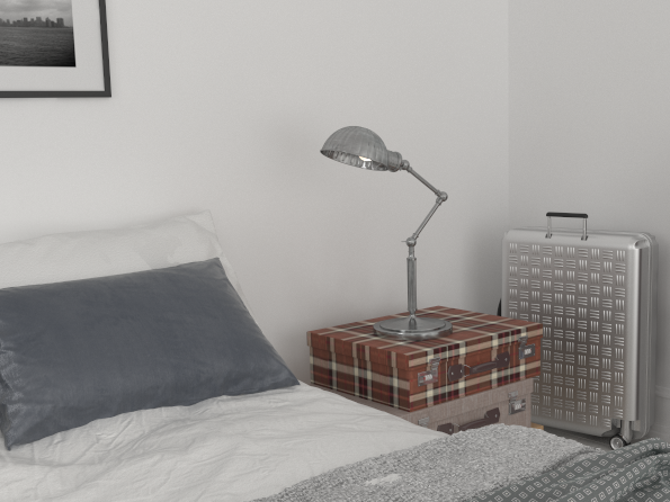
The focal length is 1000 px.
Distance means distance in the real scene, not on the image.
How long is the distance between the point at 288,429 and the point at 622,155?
84.6 inches

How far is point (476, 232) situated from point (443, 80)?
0.66m

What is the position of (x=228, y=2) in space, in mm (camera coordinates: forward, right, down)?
(3375, -357, -830)

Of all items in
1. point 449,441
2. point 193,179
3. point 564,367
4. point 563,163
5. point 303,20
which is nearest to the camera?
point 449,441

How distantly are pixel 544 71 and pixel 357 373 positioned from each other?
165 cm

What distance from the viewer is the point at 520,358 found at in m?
3.40

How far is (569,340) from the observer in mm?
3817

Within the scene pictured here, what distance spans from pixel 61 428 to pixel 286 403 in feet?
1.90

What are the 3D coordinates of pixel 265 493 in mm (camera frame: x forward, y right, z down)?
(1959, -137, 478)

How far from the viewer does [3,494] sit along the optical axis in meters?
2.06

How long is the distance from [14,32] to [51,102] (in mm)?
225

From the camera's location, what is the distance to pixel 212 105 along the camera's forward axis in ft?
11.1

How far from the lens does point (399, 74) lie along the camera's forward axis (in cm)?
389

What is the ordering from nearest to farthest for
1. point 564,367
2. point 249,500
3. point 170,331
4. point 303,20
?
point 249,500 → point 170,331 → point 303,20 → point 564,367

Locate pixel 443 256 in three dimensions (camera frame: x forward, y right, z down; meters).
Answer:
(4.13, 0.45, 0.02)

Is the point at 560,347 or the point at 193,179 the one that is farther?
the point at 560,347

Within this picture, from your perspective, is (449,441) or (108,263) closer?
(449,441)

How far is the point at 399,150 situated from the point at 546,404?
3.81 feet

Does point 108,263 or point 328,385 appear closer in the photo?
point 108,263

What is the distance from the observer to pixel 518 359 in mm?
3397

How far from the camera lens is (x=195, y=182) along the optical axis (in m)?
3.35

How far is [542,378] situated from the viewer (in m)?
3.91

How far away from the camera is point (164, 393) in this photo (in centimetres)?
253
